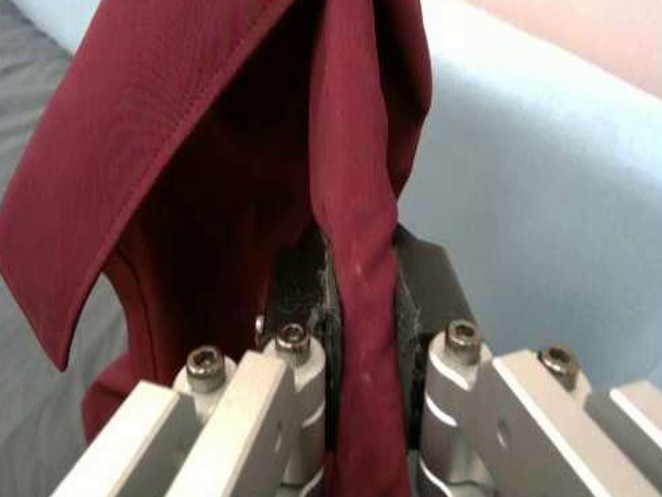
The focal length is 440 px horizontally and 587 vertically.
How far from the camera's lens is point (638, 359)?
56.0cm

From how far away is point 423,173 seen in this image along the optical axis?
2.111 feet

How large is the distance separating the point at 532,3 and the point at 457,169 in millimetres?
188

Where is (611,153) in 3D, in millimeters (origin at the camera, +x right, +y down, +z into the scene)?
(316, -80, 509)

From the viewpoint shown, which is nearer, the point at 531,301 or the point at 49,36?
the point at 531,301

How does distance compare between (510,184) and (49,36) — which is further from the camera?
(49,36)

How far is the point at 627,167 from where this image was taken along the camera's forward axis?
504mm

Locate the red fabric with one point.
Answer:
(360, 282)

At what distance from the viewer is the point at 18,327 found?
2.075 feet

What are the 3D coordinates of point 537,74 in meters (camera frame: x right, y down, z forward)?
(0.249, -0.157, 0.540)

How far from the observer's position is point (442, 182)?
0.635m

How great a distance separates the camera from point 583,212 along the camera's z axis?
0.537 m

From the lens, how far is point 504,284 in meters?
0.642

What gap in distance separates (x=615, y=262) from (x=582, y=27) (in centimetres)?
22.8

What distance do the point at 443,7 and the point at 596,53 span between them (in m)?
0.200

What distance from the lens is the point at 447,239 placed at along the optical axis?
2.193 feet

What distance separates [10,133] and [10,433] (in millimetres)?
517
